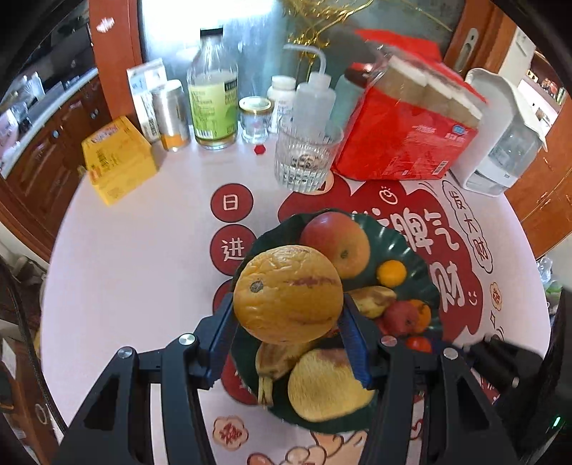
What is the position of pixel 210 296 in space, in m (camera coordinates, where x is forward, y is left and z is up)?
(0.212, 0.076, -0.056)

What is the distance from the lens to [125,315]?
184 mm

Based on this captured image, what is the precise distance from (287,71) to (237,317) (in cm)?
38.5

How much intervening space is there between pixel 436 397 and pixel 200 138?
37.5 cm

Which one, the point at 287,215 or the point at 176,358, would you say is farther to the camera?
the point at 287,215

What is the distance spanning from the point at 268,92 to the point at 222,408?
0.427 metres

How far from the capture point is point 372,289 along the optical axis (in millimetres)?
189

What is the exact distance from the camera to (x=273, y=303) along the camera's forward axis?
96 mm

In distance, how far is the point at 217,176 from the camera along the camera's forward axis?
0.954 feet

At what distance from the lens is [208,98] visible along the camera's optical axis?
0.234 m

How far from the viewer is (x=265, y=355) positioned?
0.521 ft

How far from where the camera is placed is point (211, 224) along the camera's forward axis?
0.252 m

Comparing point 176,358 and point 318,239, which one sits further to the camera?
point 318,239

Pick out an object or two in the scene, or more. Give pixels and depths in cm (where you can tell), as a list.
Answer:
- white appliance (507, 132)
- ribbed drinking glass (304, 161)
- squeeze bottle (315, 96): 26.3 cm
- dark green plate (387, 245): 24.7 cm
- green-labelled bottle (212, 93): 22.8 cm
- yellow box (118, 157): 23.0 cm

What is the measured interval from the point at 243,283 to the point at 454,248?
35.9cm

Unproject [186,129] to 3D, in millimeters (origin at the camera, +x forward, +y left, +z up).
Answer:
(292, 157, 180)

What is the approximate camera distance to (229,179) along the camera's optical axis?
0.290 metres

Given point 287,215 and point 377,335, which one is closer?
point 377,335
